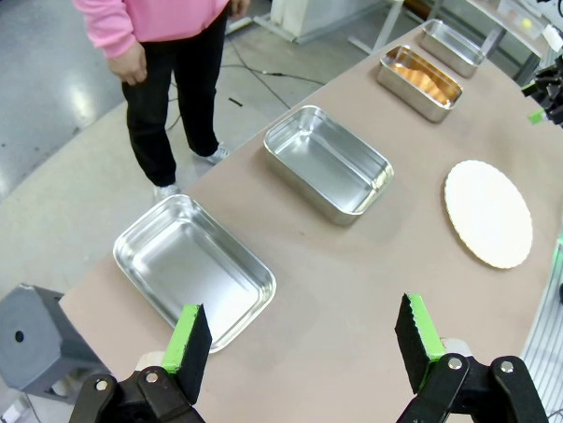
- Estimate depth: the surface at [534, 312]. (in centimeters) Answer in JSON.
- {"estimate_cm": 48.6}
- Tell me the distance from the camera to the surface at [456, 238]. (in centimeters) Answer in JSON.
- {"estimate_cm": 52.5}
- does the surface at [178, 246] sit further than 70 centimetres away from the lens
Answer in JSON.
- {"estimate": false}
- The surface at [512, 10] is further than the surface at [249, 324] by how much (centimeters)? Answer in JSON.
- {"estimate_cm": 76.5}
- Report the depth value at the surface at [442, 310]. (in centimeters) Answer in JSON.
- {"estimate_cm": 46.2}
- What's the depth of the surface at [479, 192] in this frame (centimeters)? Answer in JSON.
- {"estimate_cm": 57.2}
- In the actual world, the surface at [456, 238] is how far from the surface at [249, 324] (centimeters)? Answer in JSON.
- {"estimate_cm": 36.9}
